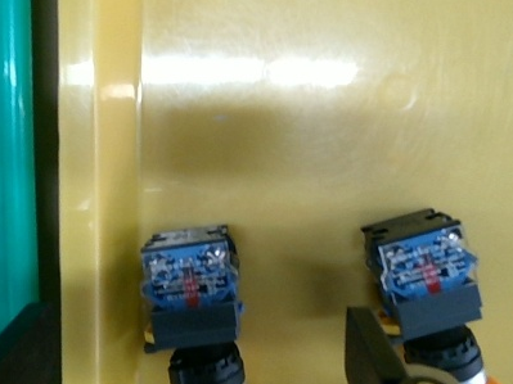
Q1. What planar move lines the claw up with the yellow tray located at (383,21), no forward motion?
A. right: 7 centimeters, up: 10 centimeters
B. right: 7 centimeters, down: 10 centimeters
C. left: 7 centimeters, down: 10 centimeters
D. left: 7 centimeters, up: 10 centimeters
A1. A

Q2. Please estimate how far the yellow tray lies ahead of the gripper tips along its pointing axis.
A. 3 centimeters
B. 5 centimeters
C. 2 centimeters
A2. B

